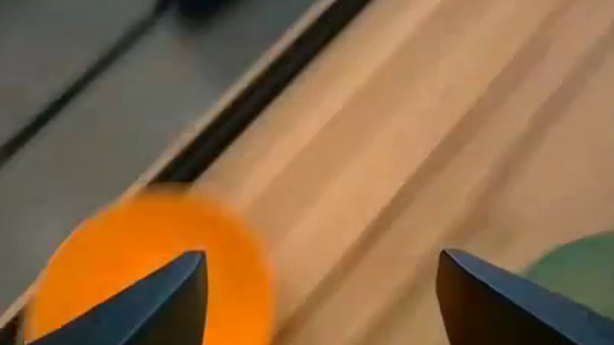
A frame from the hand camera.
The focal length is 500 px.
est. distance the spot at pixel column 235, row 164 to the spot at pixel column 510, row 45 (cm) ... 24.6
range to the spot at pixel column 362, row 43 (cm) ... 44.5
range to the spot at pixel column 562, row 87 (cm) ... 39.5
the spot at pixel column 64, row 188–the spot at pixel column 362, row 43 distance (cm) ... 147.2
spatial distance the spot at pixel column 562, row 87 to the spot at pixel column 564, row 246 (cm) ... 12.9
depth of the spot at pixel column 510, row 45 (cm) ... 41.9
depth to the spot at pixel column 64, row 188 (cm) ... 162.0
